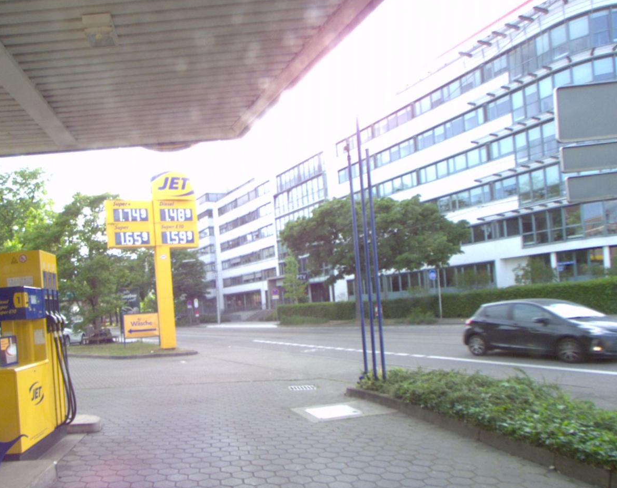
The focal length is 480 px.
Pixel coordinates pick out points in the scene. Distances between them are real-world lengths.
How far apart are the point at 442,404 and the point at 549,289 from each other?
2592cm

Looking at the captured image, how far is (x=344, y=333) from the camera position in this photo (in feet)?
90.6

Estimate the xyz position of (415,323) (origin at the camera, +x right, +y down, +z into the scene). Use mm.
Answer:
(6381, 5170, 32056)

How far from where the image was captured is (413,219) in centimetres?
3267

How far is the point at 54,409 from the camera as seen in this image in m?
5.05

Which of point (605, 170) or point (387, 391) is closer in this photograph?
point (605, 170)

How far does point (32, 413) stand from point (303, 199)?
58085mm

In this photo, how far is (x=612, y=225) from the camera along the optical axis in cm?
3693

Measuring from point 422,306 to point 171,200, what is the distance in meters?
22.4

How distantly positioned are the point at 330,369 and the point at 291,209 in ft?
168

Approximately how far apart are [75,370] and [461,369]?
39.7ft

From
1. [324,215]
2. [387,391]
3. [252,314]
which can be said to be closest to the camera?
[387,391]

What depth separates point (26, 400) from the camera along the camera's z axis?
166 inches

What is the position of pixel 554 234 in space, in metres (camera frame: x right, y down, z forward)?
(16.50, -0.34, 38.58)

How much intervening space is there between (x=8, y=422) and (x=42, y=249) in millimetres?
23154

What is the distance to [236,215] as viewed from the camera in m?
78.1

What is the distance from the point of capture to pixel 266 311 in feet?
199

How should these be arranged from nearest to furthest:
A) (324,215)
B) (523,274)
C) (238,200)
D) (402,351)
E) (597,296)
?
(402,351) < (597,296) < (324,215) < (523,274) < (238,200)

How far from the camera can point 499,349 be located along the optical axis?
13.9 meters

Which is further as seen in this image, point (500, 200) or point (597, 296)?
point (500, 200)

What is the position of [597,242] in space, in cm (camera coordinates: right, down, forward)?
(1819, 26, 3666)

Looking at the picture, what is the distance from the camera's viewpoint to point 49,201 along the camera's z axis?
187ft

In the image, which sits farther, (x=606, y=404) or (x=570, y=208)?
(x=606, y=404)
